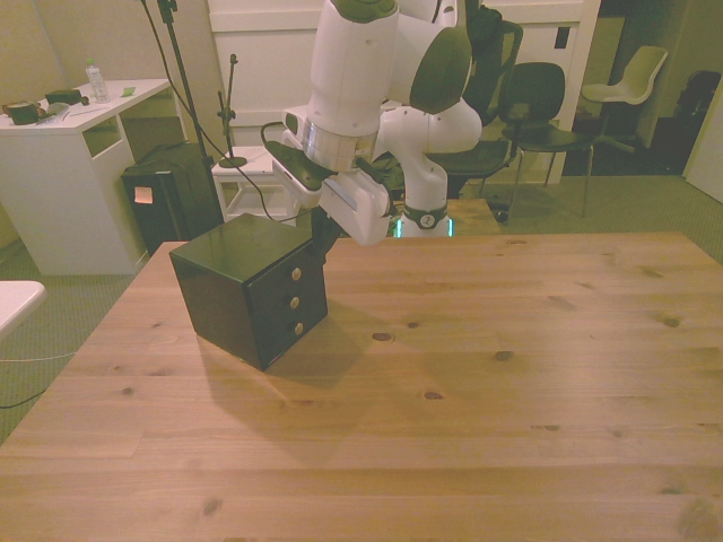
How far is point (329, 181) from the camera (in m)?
0.558
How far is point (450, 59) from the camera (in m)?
0.493
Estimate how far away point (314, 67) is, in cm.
45.9
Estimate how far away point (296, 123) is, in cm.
53.9
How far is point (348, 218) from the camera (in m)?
0.548
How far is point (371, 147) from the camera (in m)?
0.517
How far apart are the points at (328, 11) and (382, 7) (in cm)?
5.3
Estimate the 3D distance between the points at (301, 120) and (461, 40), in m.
0.205
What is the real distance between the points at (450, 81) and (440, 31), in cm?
6.1
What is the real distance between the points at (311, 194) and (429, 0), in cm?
32.0
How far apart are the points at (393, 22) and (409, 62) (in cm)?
7.2
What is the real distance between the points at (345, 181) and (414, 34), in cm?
18.1
